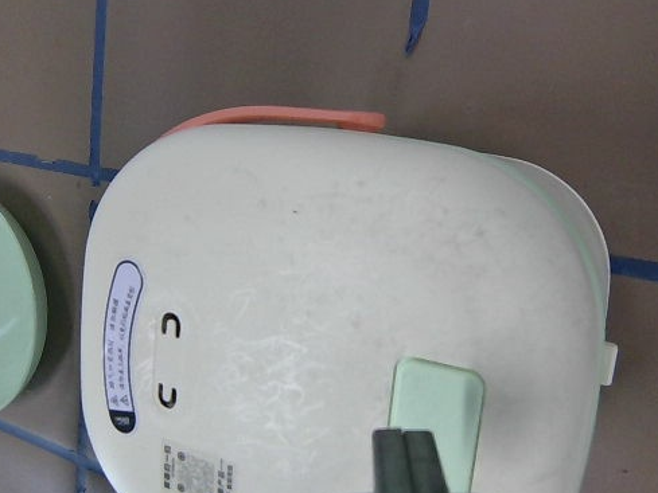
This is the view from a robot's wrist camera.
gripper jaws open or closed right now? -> closed, fingers together
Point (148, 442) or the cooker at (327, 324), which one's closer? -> The cooker at (327, 324).
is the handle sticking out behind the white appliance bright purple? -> No, the handle is a coral, orange-red colour.
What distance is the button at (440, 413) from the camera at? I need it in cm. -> 17.5 cm.
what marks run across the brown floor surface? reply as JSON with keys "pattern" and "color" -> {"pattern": "crossing lines", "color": "blue"}
